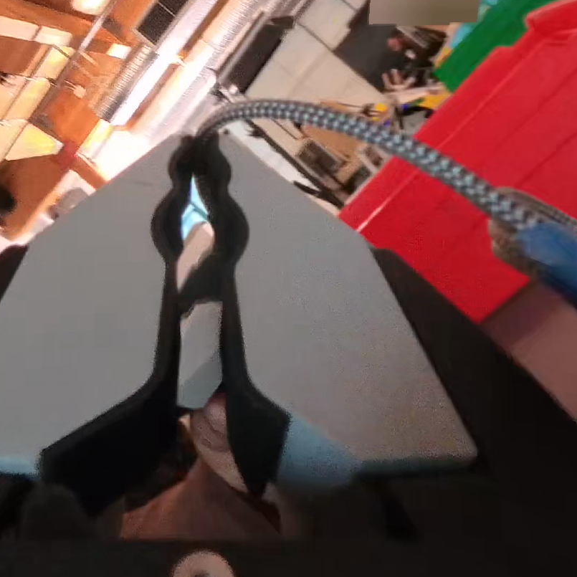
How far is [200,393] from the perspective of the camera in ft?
0.633

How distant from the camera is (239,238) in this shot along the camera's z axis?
3.98 inches

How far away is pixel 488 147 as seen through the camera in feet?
1.207

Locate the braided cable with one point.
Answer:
[317,117]

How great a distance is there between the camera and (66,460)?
0.215ft

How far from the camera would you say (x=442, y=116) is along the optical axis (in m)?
0.556

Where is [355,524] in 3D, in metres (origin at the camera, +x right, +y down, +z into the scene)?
(0.006, 0.023, 0.064)

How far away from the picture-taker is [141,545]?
0.184 feet

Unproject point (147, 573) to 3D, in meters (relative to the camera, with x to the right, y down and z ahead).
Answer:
(-0.013, 0.024, 0.054)

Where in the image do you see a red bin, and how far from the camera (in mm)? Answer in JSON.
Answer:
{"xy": [555, 151], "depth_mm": 365}

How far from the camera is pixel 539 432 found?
0.076m

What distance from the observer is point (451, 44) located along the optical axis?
1.293 m
